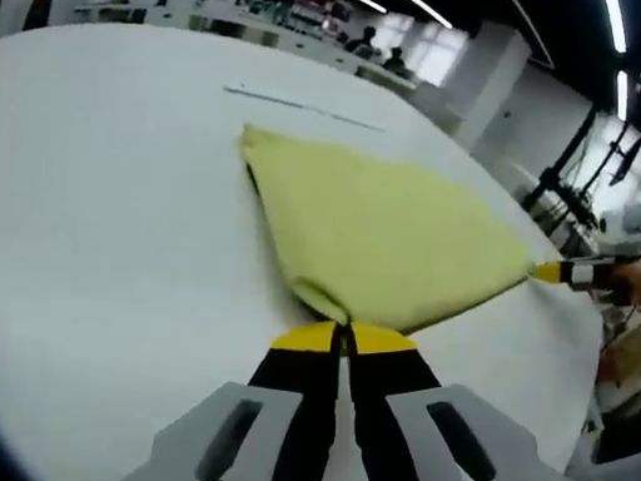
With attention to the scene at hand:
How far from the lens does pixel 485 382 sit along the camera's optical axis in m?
0.146

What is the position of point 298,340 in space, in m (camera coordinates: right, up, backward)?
(-0.009, -0.039, -0.099)

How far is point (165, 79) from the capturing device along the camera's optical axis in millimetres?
273

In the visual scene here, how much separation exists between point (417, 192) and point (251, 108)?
23.3 centimetres

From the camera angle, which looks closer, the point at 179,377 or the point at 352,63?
the point at 179,377

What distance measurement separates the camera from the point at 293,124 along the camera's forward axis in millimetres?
316

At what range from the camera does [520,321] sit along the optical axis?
8.35 inches

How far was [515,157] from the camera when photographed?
3676 mm

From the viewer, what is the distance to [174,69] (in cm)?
31.0

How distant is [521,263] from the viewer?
28.0cm

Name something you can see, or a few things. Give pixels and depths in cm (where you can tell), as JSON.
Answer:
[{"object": "dark stand", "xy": [553, 175], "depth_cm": 61.3}, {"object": "folded yellow garment", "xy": [387, 229], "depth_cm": 20.6}, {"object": "white table", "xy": [80, 229]}]

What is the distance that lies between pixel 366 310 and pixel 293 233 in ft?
0.209

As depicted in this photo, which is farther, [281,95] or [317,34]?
[317,34]

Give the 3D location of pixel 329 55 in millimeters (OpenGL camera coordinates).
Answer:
(55, 1612, -1934)

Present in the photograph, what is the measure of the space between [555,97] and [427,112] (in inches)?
136.39

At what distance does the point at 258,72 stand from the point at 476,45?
479.0 centimetres

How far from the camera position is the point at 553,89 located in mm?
2738

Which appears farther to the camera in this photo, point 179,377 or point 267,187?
point 267,187
